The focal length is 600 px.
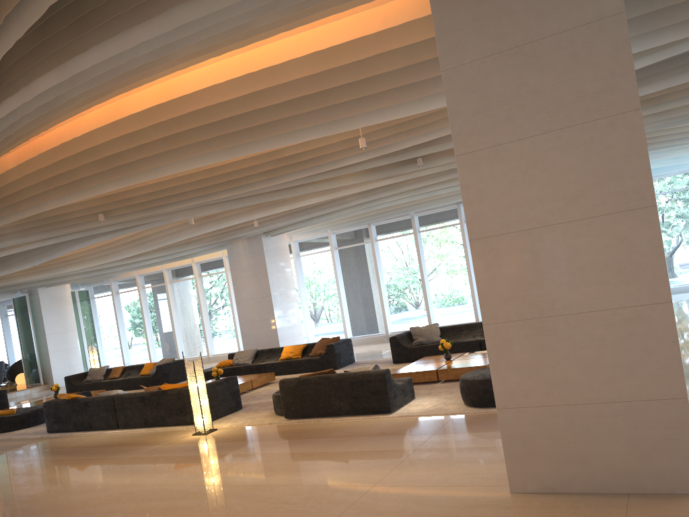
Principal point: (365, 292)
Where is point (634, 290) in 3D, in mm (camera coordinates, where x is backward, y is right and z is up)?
(-3905, 1765, 16)

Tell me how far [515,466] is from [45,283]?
19.2 metres

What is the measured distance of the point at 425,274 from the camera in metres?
17.1

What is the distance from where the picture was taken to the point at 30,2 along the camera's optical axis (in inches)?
137

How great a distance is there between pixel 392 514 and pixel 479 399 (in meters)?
3.01

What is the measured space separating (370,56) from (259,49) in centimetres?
110

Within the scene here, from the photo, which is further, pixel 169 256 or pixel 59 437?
pixel 169 256

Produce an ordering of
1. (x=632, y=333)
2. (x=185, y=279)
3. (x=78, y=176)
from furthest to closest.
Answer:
(x=185, y=279), (x=78, y=176), (x=632, y=333)

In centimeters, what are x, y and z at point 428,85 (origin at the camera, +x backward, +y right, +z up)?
(-638, 67, 222)

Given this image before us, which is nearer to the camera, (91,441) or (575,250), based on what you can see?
(575,250)

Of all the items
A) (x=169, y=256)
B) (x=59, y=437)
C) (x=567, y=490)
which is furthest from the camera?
(x=169, y=256)

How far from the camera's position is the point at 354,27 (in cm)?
544

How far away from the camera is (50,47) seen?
4.23 meters

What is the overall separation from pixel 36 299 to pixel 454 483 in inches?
788

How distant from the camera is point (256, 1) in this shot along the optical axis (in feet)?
12.8

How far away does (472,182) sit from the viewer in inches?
170

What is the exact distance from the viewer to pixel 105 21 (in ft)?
12.9

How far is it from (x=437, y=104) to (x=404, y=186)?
546cm

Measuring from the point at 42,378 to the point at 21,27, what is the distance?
19.8 metres

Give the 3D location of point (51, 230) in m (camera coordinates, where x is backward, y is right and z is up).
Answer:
(-10.60, -5.57, 1.11)

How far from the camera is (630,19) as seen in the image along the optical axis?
5.61m

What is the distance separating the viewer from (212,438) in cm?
803

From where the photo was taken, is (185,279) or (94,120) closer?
(94,120)
